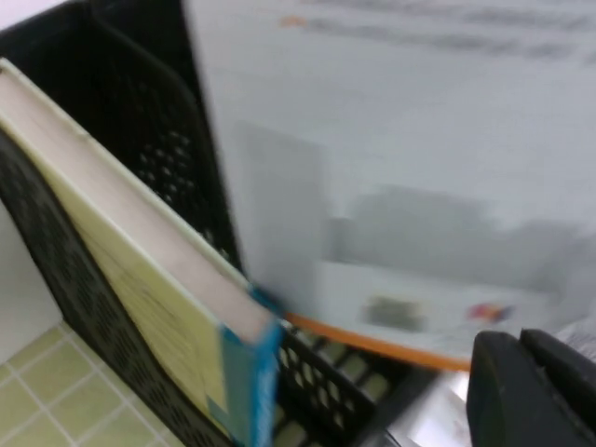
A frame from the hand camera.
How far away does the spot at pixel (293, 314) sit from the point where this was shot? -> About 222 millimeters.
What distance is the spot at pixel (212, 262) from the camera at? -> About 225 millimeters.
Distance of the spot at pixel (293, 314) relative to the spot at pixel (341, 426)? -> About 241 millimeters.
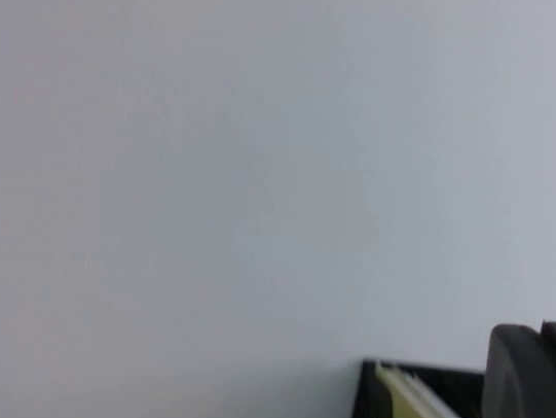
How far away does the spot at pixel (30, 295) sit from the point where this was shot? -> About 573 millimeters.
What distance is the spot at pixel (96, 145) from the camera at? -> About 566 millimeters.
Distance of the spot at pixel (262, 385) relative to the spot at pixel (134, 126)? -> About 277 millimeters.
